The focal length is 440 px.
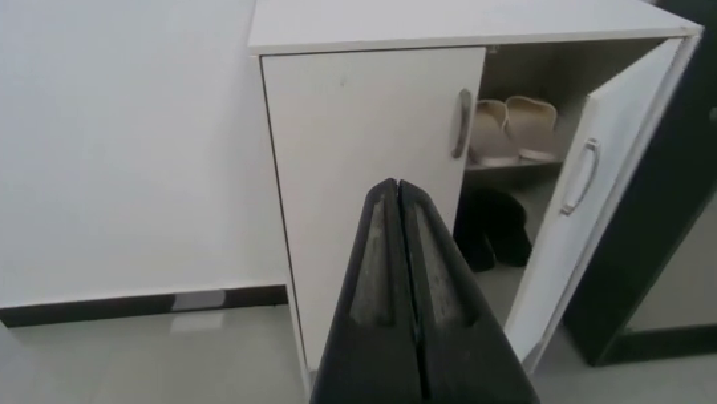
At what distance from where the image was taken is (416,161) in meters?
0.605

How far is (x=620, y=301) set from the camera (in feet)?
3.031

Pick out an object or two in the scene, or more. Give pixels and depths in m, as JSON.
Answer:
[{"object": "black slippers", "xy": [497, 227], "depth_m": 0.845}]

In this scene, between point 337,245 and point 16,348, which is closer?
point 337,245

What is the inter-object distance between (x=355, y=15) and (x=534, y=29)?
0.227 m

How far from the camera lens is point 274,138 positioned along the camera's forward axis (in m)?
0.549

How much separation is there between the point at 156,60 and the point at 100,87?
114 mm

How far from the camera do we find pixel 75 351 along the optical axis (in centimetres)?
103.4

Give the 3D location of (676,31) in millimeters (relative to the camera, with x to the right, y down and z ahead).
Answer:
(418, -224, 561)

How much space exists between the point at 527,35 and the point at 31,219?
3.283 feet

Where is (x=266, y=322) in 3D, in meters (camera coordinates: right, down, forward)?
(-0.238, 0.310, 1.105)

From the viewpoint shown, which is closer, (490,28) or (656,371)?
(490,28)

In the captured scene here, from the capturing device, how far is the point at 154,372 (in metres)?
0.999

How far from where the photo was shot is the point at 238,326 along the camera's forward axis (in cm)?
109.3

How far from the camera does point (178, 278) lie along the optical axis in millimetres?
1061

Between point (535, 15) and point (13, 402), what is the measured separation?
1.270 m

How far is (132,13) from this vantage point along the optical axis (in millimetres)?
698

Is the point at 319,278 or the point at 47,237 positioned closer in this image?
the point at 319,278
